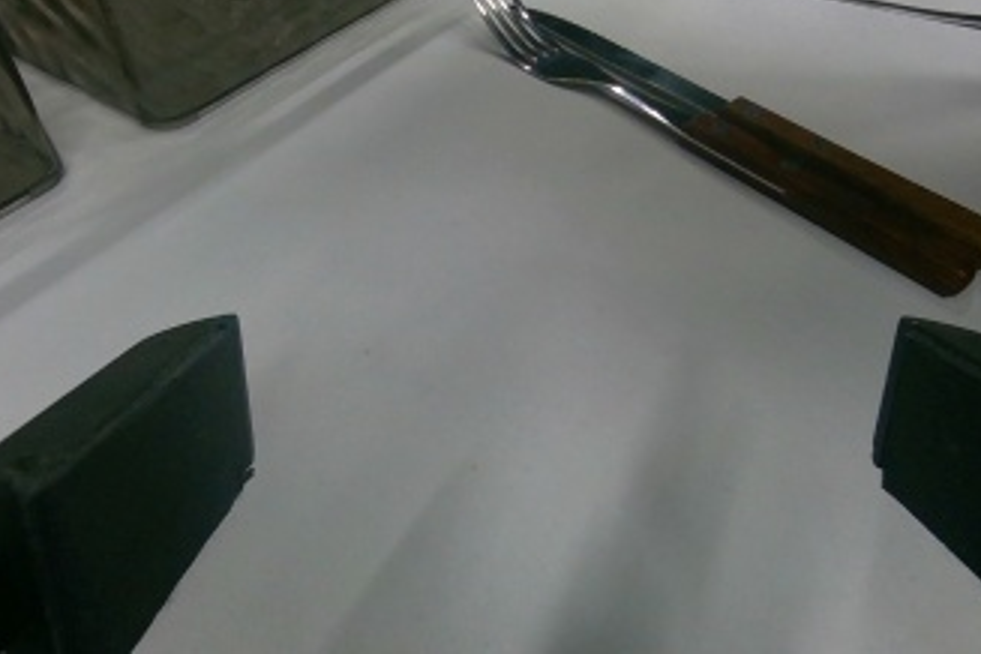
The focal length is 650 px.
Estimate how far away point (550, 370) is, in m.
0.165
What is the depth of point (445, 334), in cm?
16.9
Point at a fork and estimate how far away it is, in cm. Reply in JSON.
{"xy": [895, 238], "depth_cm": 19.6}
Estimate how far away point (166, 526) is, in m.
0.069
